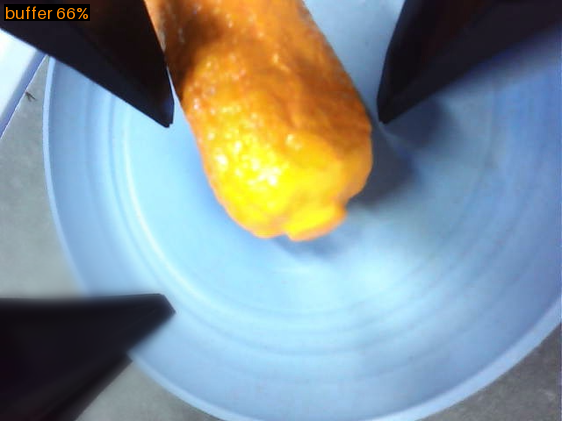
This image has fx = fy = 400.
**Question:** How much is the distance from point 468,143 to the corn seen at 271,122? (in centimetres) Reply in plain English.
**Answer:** The distance is about 6.9cm.

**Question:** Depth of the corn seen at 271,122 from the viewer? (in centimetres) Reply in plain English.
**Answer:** About 10.6cm from the camera.

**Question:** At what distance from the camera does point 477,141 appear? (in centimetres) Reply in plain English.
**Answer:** I'd say 12.9cm.

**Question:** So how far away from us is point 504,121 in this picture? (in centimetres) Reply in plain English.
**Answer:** About 12.2cm from the camera.

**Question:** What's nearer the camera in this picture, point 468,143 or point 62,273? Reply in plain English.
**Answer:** Closer: point 468,143

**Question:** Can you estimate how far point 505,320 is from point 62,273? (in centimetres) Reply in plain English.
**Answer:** Close to 30.5cm.

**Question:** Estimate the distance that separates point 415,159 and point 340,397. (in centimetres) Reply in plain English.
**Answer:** ~8.5cm

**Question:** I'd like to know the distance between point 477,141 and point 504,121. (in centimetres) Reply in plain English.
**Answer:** Straight line: 0.9cm.

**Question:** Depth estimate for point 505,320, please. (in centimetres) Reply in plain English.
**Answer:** Depth: 11.2cm.

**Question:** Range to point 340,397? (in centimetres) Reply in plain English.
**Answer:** Approximately 12.9cm.

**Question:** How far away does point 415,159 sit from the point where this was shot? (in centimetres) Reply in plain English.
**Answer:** 14.3cm or so.

